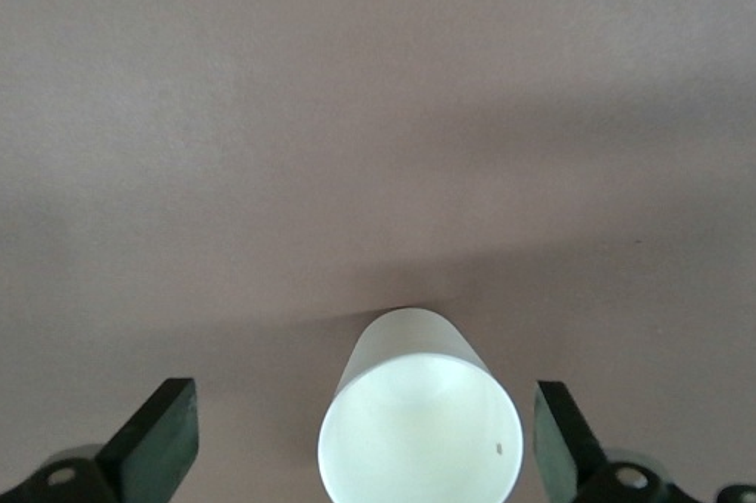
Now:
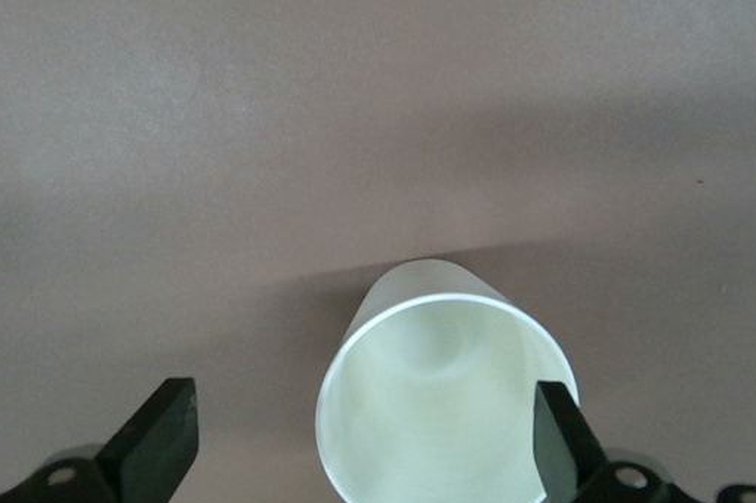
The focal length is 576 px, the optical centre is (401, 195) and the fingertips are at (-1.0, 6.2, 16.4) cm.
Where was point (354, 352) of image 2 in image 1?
[349, 386]
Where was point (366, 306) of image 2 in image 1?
[361, 345]
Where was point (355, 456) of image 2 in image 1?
[349, 472]
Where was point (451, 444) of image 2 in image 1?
[428, 464]
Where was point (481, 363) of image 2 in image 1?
[455, 396]
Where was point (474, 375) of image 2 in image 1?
[449, 406]
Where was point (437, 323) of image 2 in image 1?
[418, 360]
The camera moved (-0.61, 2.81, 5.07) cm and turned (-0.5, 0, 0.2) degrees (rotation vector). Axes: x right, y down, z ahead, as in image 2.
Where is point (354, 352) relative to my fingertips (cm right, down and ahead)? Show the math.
Same point in image 1: (349, 386)
Lens distortion: small
Without the rotation = (349, 386) rotated by (0.5, 0, -0.2) degrees = (350, 381)
Shift in y = 381 - 352 = 29 px
Pixels from centre = 381 - 195 = 186 px
Depth = (focal length * move down - pixels from centre * move ahead) / shift = (576 * 2.81 - 186 * 5.07) / 29 = (1618.56 - 943.02) / 29 = 675.54 / 29 = 23.3 cm
Right of the camera = (x - centre x) * depth / focal length = (354 - 401) * 23.3 / 576 = -1.9 cm
Down from the camera = (y - centre y) * depth / focal length = (352 - 195) * 23.3 / 576 = 6.4 cm
Offset = (right, down, depth) - fingertips = (-1.9, 6.4, 23.3) - (-1.0, 6.2, 16.4) = (-0.9, 0.2, 6.9) cm
Between the fingers? no
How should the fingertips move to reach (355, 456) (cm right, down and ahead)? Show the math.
Same point in image 1: (349, 472)
Lens distortion: small, but the parallax is too slight for a reliable depth
Depth: about 18.1 cm
Right of the camera = (x - centre x) * depth / focal length = (355 - 401) * 18.1 / 576 = -1.4 cm
Down from the camera = (y - centre y) * depth / focal length = (456 - 195) * 18.1 / 576 = 8.2 cm
Offset = (right, down, depth) - fingertips = (-1.4, 8.2, 18.1) - (-1.0, 6.2, 16.4) = (-0.4, 2.0, 1.7) cm
Between the fingers? no
